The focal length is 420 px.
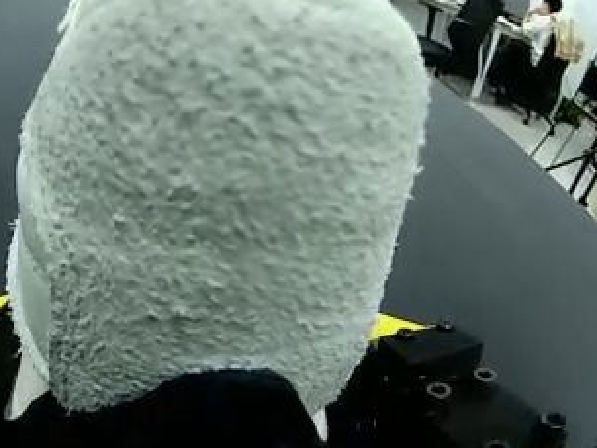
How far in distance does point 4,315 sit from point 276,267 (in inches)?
2.71

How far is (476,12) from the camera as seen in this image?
272.3 cm

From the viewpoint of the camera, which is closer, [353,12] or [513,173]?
[353,12]

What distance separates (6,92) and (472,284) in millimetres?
310

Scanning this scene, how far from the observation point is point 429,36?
3.139 meters

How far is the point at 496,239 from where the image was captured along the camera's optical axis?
0.800 feet

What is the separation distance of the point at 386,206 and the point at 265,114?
2.4 centimetres

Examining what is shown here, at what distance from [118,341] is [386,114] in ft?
0.160

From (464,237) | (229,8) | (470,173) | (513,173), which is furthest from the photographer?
(513,173)

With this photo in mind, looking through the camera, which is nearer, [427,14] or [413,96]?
[413,96]

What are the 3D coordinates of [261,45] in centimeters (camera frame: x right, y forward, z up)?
(-0.4, 4.3, 2.0)

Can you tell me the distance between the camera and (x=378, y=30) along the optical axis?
0.048 meters

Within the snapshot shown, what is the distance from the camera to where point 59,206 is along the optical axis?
0.157ft

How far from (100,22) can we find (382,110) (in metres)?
0.037

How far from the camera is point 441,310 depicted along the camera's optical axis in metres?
0.183

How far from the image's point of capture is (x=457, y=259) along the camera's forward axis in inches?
8.53

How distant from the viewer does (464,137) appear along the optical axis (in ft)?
1.207

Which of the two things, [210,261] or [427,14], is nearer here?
[210,261]

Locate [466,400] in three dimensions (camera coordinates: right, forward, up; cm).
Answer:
(3.4, 7.0, -3.4)

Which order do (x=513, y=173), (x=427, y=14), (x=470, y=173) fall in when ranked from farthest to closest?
(x=427, y=14) → (x=513, y=173) → (x=470, y=173)

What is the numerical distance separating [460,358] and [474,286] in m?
0.139

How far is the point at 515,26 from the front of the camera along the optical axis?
11.585 ft

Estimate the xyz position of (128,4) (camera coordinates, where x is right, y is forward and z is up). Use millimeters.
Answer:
(-18, 39, 25)
